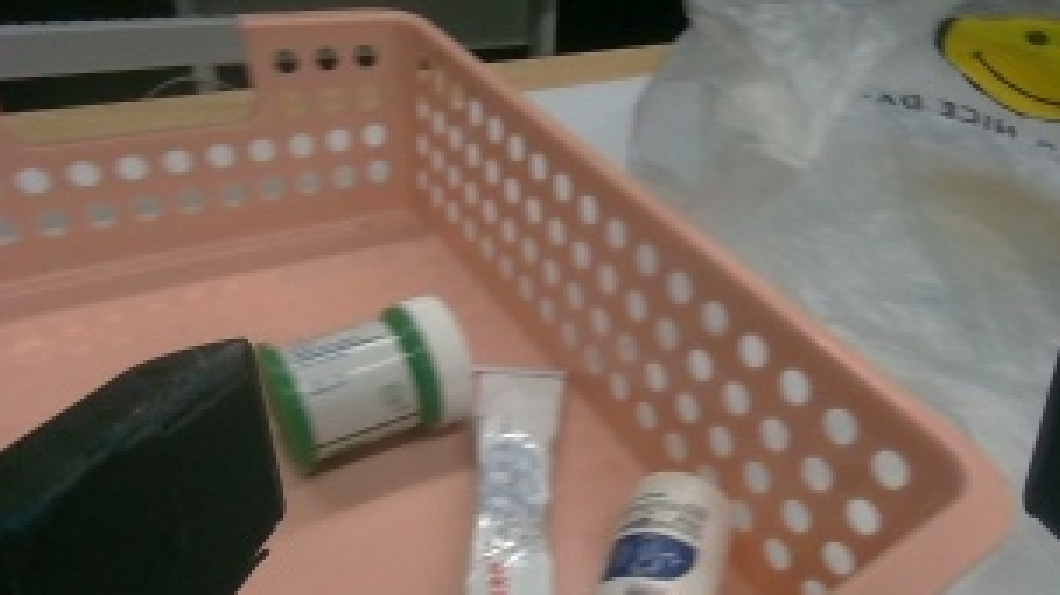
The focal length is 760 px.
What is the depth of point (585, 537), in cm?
22.3
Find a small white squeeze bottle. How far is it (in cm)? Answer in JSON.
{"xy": [655, 589], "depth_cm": 17.7}
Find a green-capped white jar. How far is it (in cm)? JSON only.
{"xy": [365, 383], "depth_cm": 21.2}
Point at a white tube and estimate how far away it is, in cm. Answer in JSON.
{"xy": [509, 533], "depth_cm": 20.0}
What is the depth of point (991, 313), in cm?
34.1
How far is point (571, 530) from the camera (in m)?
0.23
